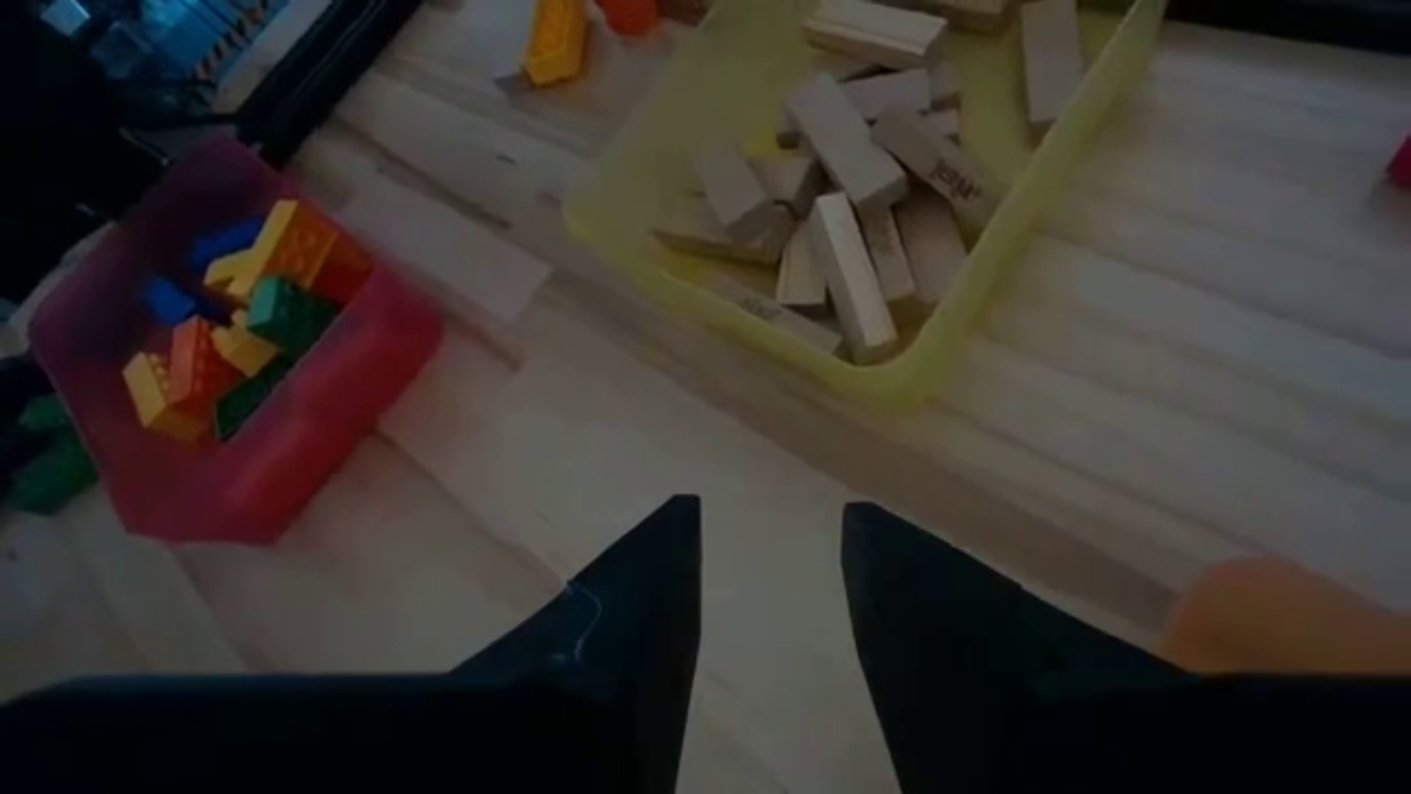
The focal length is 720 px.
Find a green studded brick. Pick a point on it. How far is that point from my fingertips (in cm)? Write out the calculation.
Where the fingertips would meet: at (781, 522), depth: about 10.9 cm
Green studded brick: at (292, 318), depth: about 40.4 cm
Forward = object depth - fingertip depth = 40.4 - 10.9 = 29.5 cm
Right of the fingertips: about -24.8 cm
Down from the fingertips: about -6.5 cm
Straight-line distance = sqrt(forward^2 + right^2 + down^2) = sqrt(29.5^2 + (-24.8)^2 + (-6.5)^2) = 39.1 cm
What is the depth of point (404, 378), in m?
0.416
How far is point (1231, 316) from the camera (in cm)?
28.2
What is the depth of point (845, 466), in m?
0.312
